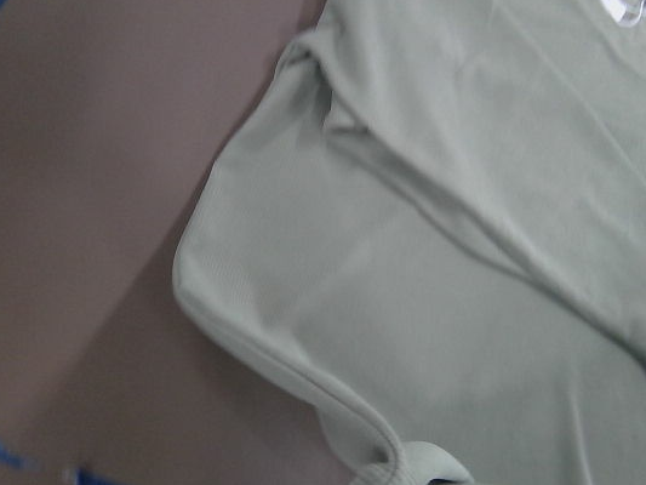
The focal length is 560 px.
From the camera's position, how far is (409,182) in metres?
0.411

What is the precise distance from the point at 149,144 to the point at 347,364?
19.1 centimetres

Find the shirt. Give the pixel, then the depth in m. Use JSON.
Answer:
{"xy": [496, 250], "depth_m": 0.429}

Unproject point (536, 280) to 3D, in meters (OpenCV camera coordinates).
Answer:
(0.166, 0.030, 0.434)

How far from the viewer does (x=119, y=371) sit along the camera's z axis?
33.8 cm

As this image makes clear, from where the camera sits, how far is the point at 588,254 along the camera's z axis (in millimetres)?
454

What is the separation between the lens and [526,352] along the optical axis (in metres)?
0.424

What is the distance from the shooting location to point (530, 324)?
430 mm

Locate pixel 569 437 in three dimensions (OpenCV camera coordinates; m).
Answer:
(0.187, 0.148, 0.424)

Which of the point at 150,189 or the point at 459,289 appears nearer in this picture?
the point at 150,189

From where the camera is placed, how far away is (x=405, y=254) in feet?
1.318

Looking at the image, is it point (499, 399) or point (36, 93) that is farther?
point (499, 399)

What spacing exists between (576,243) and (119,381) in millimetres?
355

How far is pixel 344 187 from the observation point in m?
0.394

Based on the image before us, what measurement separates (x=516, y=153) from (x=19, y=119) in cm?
35.0

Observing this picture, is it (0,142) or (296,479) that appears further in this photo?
(296,479)

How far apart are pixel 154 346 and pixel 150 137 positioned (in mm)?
130

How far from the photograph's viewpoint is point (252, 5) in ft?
1.282
